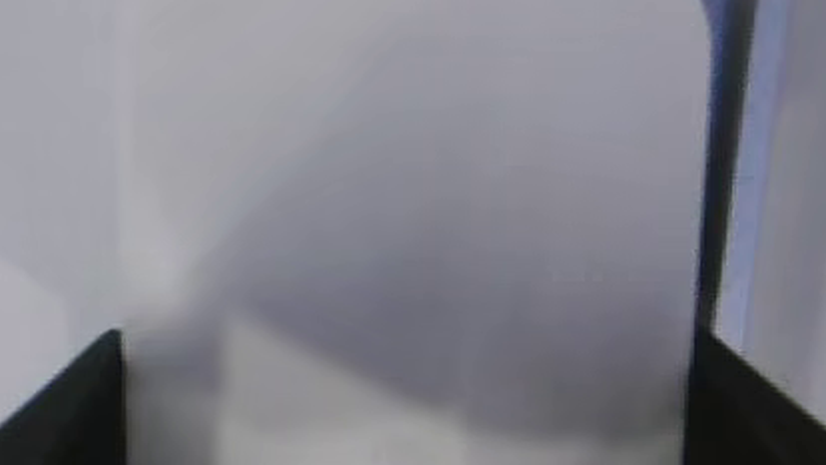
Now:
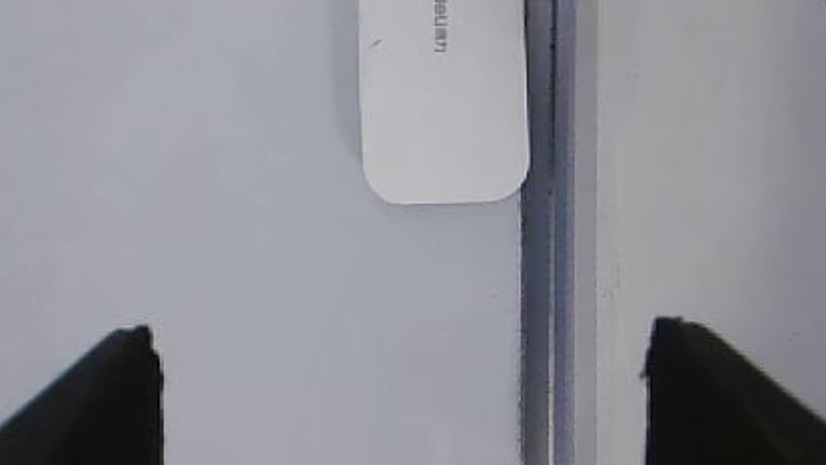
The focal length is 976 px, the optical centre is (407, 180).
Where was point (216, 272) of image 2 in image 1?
out of view
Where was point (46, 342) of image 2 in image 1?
out of view
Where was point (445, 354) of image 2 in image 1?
out of view
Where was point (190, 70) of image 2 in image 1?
out of view
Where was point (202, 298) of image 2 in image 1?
out of view
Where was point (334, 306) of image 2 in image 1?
out of view
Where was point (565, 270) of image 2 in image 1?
out of view
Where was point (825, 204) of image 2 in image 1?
out of view
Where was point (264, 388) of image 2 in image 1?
out of view
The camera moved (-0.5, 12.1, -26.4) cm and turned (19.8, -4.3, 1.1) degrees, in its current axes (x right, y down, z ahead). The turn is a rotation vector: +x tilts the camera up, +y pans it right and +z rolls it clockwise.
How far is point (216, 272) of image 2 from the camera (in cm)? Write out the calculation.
Match in image 1: out of view, so can't triangulate
Depth by eye ~ 38.5 cm
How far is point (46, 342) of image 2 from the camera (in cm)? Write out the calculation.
Match in image 1: out of view, so can't triangulate
Depth by eye ~ 38.4 cm
